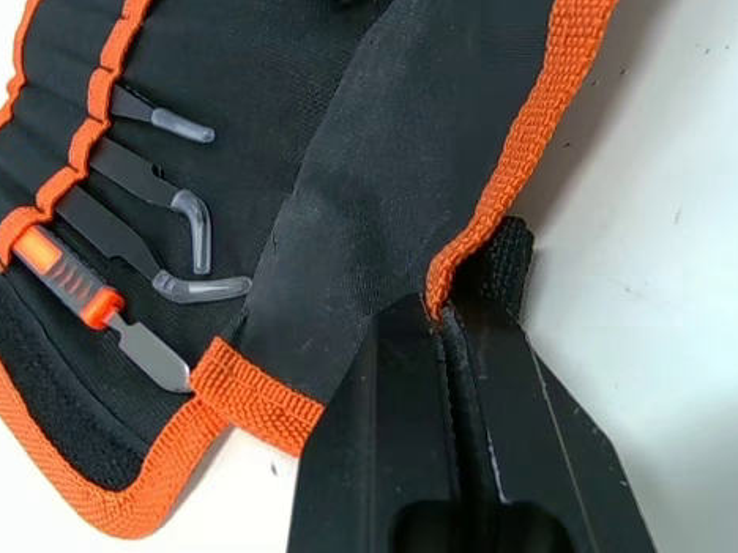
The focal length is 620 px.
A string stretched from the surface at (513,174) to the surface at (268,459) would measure 67 millimeters.
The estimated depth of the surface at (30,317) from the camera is 148 millimeters.
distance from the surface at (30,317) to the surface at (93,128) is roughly 51 millimeters
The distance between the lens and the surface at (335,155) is 114 millimeters.
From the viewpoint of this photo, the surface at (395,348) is 75 millimeters away.
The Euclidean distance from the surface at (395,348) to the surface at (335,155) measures 51 millimeters.
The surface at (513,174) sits 91 millimeters from the camera.
